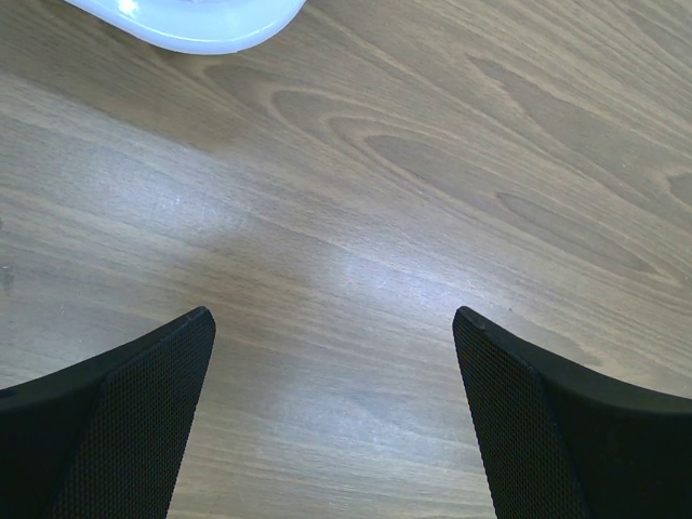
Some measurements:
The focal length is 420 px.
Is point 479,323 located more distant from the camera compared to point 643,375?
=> No.
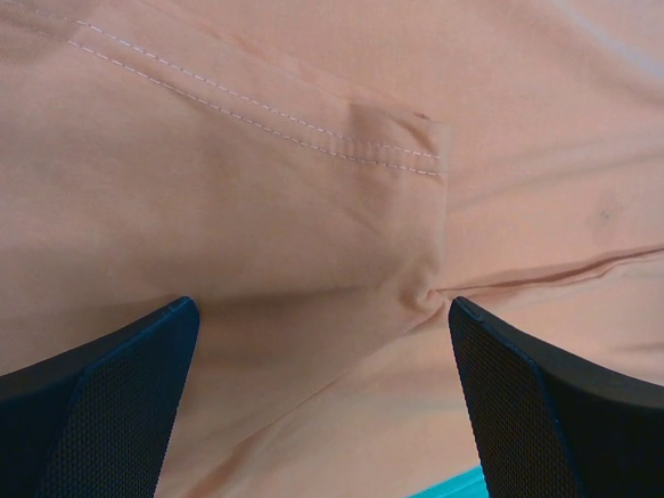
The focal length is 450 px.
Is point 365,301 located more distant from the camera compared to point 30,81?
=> Yes.
